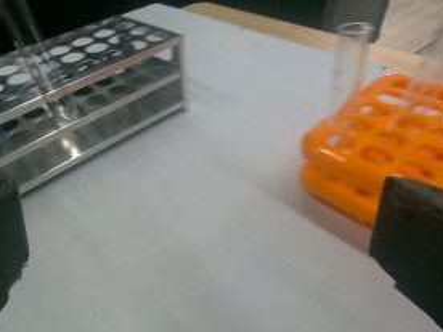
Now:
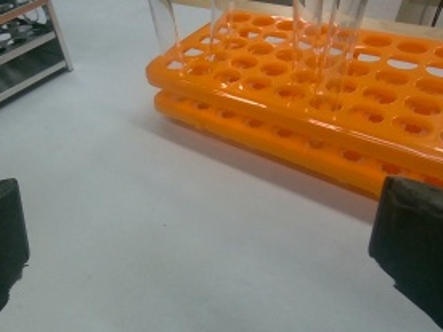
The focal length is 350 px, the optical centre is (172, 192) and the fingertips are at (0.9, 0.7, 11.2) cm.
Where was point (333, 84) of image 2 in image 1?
out of view
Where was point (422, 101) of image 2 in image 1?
out of view
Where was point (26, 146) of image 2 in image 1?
[145, 204]
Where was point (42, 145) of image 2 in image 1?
[163, 205]
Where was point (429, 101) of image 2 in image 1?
out of view
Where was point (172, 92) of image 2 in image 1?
[320, 167]
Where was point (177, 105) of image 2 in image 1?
[328, 184]
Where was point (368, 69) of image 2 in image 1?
out of view
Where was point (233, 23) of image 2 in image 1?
[392, 88]
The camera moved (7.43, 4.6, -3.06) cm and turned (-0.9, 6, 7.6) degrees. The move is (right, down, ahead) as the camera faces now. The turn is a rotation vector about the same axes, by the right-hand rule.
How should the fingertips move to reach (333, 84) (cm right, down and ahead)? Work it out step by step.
Match in image 1: out of view, so can't triangulate
Depth ≈ 20.6 cm
Right of the camera = (x − centre x) × depth ÷ focal length = (333 − 172) × 20.6 ÷ 350 = 9.5 cm
Down from the camera = (y − centre y) × depth ÷ focal length = (84 − 192) × 20.6 ÷ 350 = -6.4 cm
Offset = (right, down, depth) − fingertips = (9.5, -6.4, 20.6) − (0.9, 0.7, 11.2) = (8.6, -7.1, 9.4) cm
Between the fingers? no
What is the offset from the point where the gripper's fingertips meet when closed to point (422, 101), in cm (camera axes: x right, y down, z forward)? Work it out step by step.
Match in image 1: out of view, so can't triangulate
Depth ≈ 19.5 cm
Right of the camera ≈ 14.1 cm
Down from the camera ≈ -5.1 cm
Offset = (right, down, depth) − fingertips = (14.1, -5.1, 19.5) − (0.9, 0.7, 11.2) = (13.2, -5.8, 8.3) cm
Between the fingers? no
